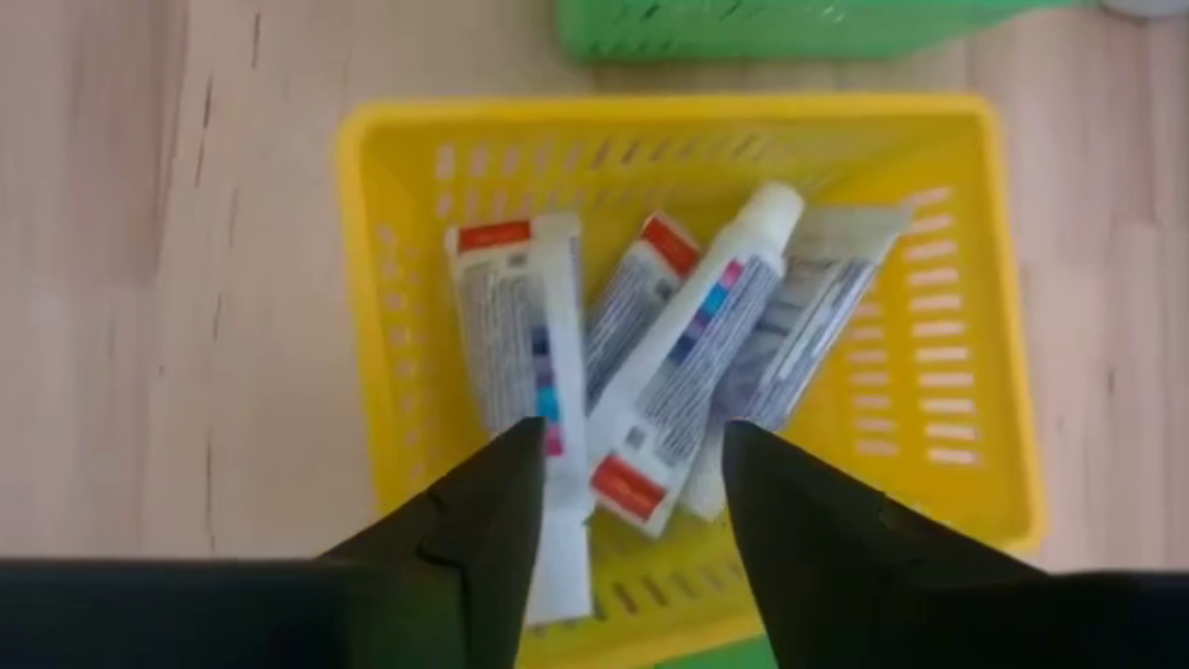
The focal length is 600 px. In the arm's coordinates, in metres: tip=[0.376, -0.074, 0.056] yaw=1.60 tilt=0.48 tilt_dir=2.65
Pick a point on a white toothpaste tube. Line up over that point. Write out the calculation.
White toothpaste tube: at (645, 426)
Spot straight below the gripper: (592, 421)
Gap right in the picture ~ 0.014 m
Gap up in the picture ~ -0.001 m
Picture right, in the arm's axes = (cos(yaw), sin(yaw)) = (cos(1.60), sin(1.60)) = (-0.029, 1.000)
Picture up, in the arm's axes = (-sin(yaw), cos(yaw)) = (-1.000, -0.029)
Move = gap right * picture right + gap up * picture up = 0.014 * (-0.029, 1.000) + (-0.001) * (-1.000, -0.029) = (0.001, 0.014) m
Target = tip + move = (0.376, -0.074) + (0.001, 0.014) = (0.377, -0.060) m
Length of the move = sqrt(0.001**2 + 0.014**2) = 0.014 m
Lined up before moving (within 0.02 m)? 0.014 < 0.02, so yes
